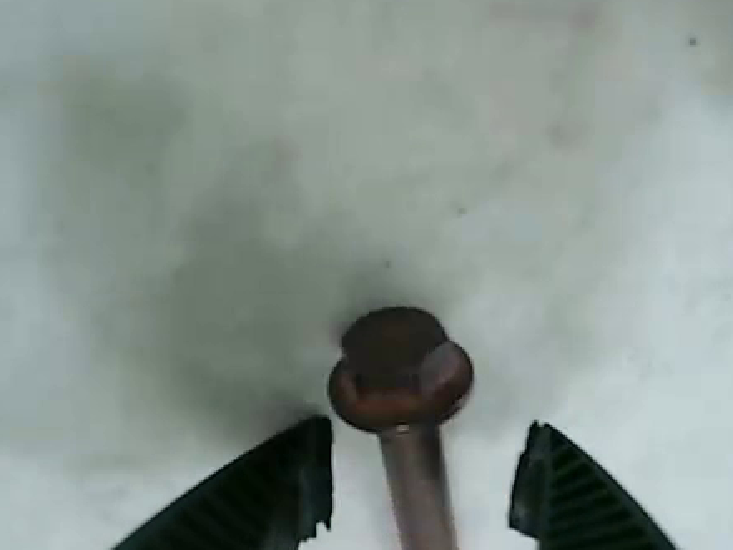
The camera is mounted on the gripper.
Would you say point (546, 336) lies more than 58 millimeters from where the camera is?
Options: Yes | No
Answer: Yes
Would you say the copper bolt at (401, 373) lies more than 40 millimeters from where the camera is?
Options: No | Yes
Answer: Yes
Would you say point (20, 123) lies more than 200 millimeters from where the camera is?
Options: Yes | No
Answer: No
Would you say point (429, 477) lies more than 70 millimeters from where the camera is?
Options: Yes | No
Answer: Yes
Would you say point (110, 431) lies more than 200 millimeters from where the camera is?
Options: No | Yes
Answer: No
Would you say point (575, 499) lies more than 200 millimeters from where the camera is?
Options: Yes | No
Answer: No
